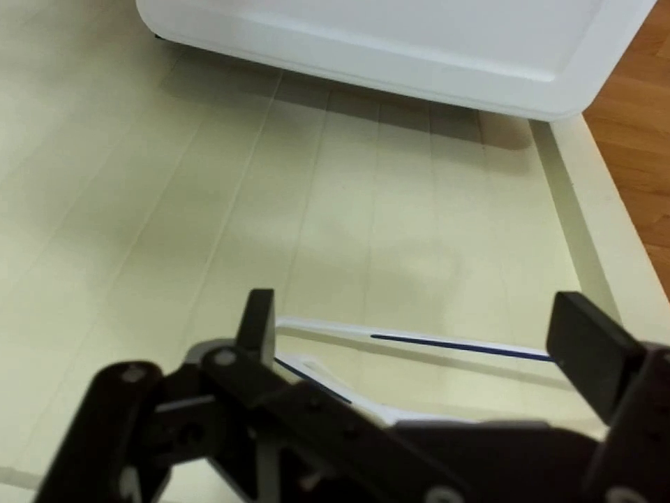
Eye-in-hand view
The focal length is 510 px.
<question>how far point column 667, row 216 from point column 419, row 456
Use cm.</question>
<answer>183</answer>
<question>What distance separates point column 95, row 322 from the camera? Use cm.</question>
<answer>47</answer>
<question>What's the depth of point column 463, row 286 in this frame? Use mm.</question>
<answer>595</answer>
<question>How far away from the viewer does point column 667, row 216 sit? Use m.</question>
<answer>1.60</answer>
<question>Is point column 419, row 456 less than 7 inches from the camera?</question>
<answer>Yes</answer>
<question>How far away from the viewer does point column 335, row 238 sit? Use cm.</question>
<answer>61</answer>
